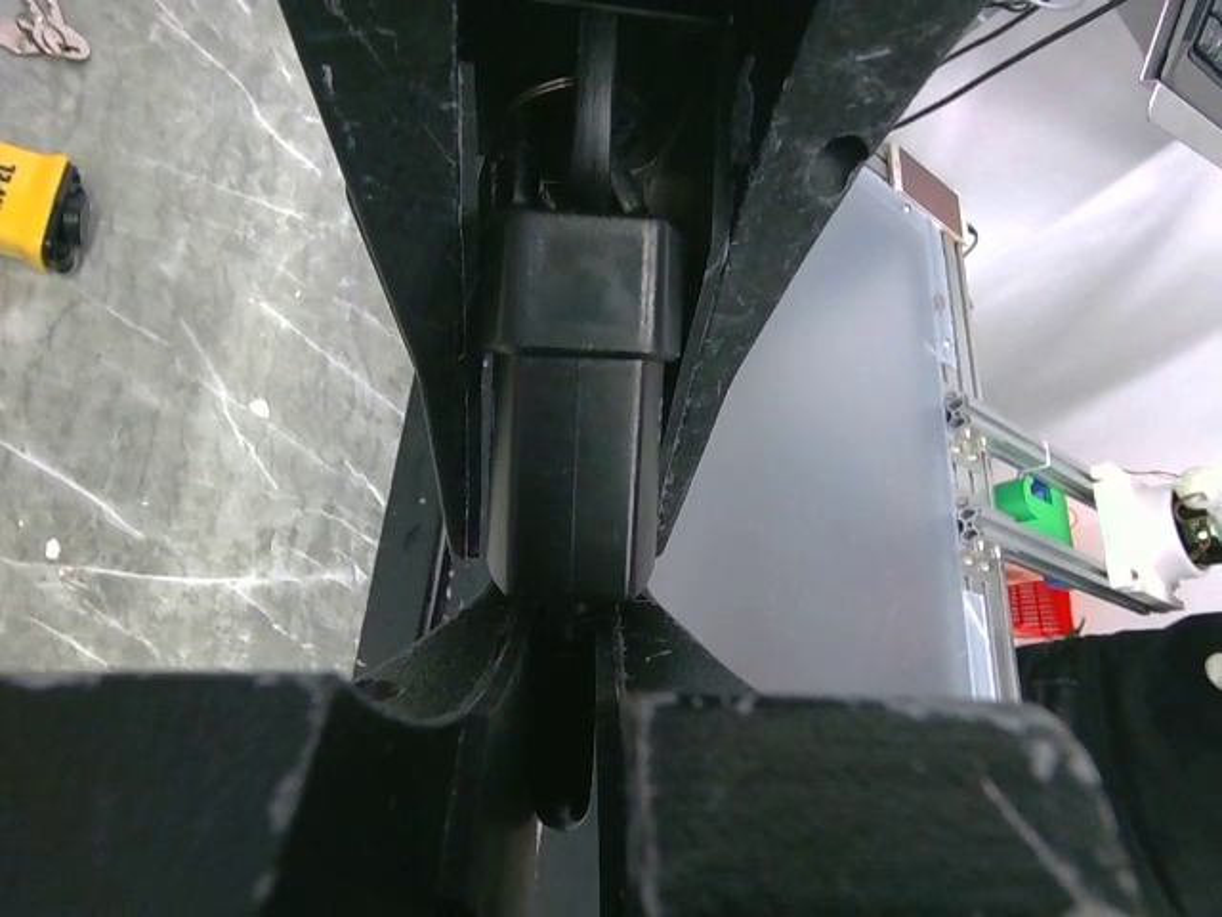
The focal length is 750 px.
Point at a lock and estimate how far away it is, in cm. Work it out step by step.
Position in the image: (44, 201)
Endpoints: (44, 155), (44, 270)
Apparent span = 270 - 155 = 115 px
Actual span ≈ 4.8 cm
Distance = focal length · actual span / apparent span = 750 · 4.8 / 115 = 31.3 cm
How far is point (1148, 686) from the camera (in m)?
0.797
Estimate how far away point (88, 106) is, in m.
0.363
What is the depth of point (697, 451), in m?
0.124
